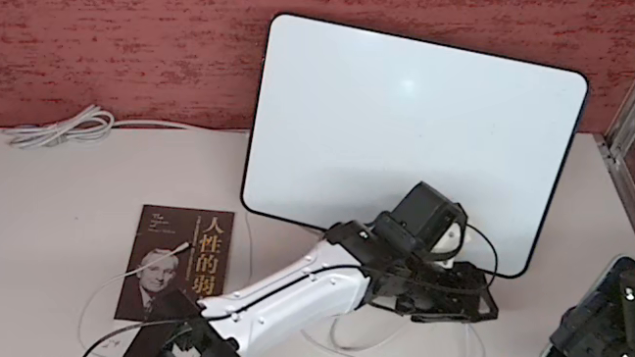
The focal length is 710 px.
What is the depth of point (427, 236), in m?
0.774
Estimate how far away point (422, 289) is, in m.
0.808
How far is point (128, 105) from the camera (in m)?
1.226
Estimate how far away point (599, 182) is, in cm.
119.5
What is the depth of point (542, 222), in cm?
95.4
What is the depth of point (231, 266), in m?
1.060
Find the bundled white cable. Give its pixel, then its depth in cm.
(87, 124), 122.4 cm
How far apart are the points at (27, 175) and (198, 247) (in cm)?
33.8
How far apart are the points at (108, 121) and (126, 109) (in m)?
0.039
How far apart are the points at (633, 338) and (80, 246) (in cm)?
77.3
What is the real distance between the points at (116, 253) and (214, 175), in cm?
23.6
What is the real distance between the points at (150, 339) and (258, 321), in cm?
9.4
